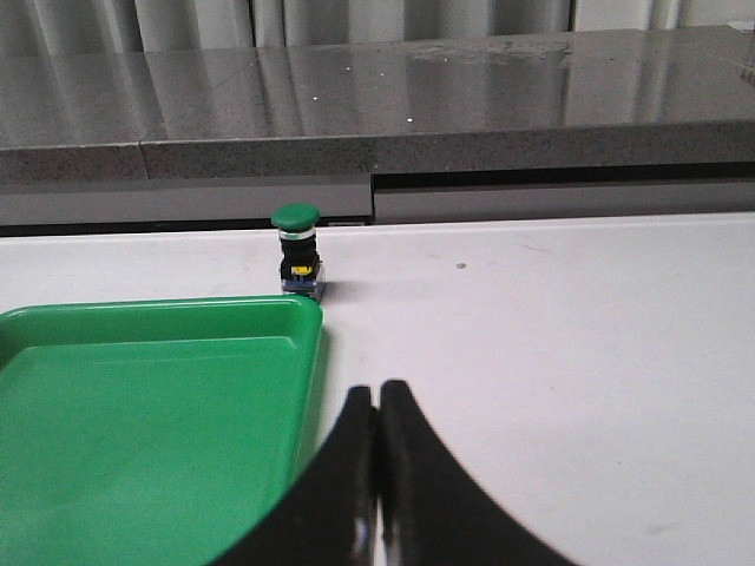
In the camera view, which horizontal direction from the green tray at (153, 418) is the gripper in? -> Right.
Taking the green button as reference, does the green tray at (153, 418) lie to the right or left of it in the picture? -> Left.
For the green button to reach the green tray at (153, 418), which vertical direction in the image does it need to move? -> Down.
